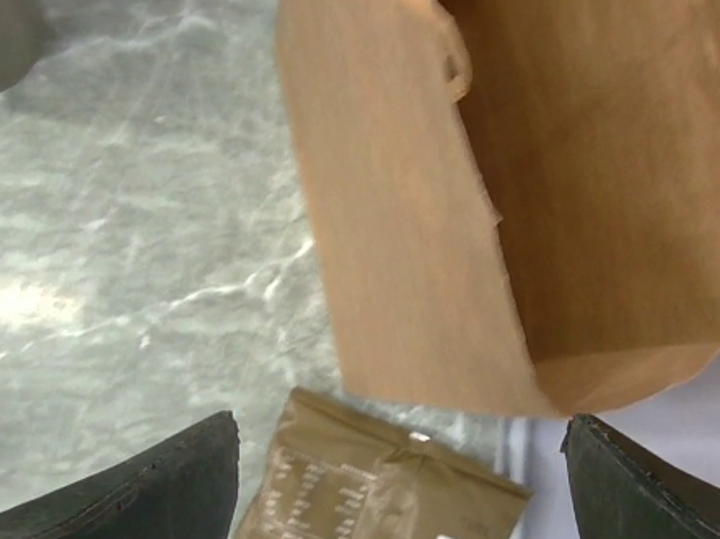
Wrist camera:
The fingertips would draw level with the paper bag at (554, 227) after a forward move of 23.4 cm.
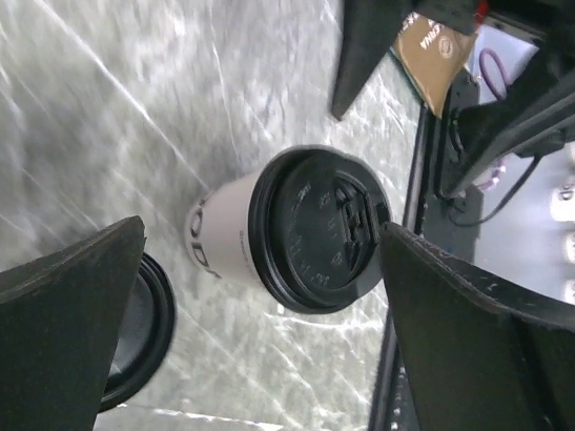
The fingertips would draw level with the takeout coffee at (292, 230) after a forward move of 2.4 cm.
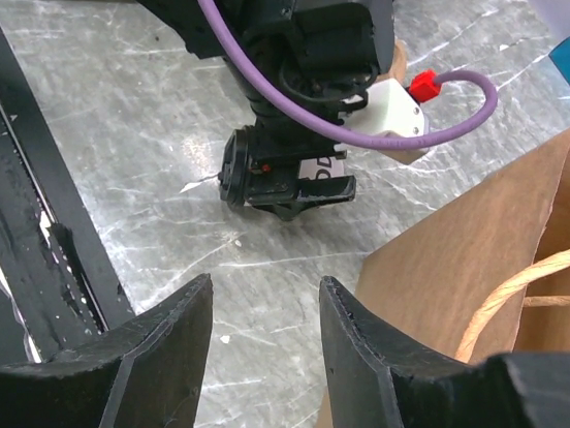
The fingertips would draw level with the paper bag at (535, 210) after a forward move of 4.7 cm.
